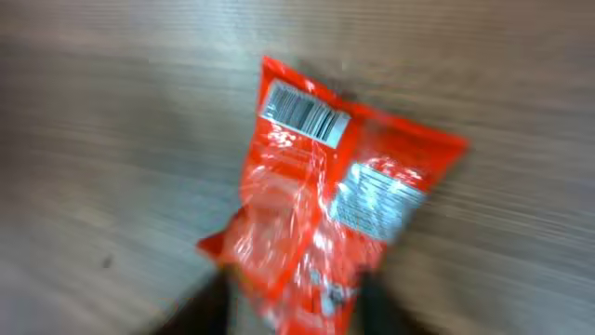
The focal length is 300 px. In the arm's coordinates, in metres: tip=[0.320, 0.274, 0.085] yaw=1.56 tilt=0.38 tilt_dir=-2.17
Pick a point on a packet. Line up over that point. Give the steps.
Packet: pixel (346, 166)
Going straight down, the gripper lands at: (333, 210)
Offset right in the image ~ 0.005 m
Offset up in the image ~ 0.023 m
Image right, in the arm's axes = (cos(yaw), sin(yaw)) = (cos(1.56), sin(1.56)) = (0.011, 1.000)
Image up, in the arm's axes = (-sin(yaw), cos(yaw)) = (-1.000, 0.011)
Move = offset right * image right + offset up * image up = 0.005 * (0.011, 1.000) + 0.023 * (-1.000, 0.011) = (-0.023, 0.005) m
Goal = tip + move = (0.320, 0.274) + (-0.023, 0.005) = (0.297, 0.279) m
Length of the move = sqrt((-0.023)**2 + 0.005**2) = 0.024 m
Lined up already (within 0.02 m)? 0.024 >= 0.02, so no
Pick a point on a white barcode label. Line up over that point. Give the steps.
White barcode label: pixel (294, 110)
Going straight down, the gripper lands at: (333, 210)
Offset right in the image ~ -0.022 m
Offset up in the image ~ 0.049 m
Image right, in the arm's axes = (cos(yaw), sin(yaw)) = (cos(1.56), sin(1.56)) = (0.011, 1.000)
Image up, in the arm's axes = (-sin(yaw), cos(yaw)) = (-1.000, 0.011)
Move = offset right * image right + offset up * image up = -0.022 * (0.011, 1.000) + 0.049 * (-1.000, 0.011) = (-0.049, -0.021) m
Goal = tip + move = (0.320, 0.274) + (-0.049, -0.021) = (0.271, 0.253) m
Length of the move = sqrt((-0.049)**2 + (-0.021)**2) = 0.053 m
Lined up already (within 0.02 m)? 0.053 >= 0.02, so no
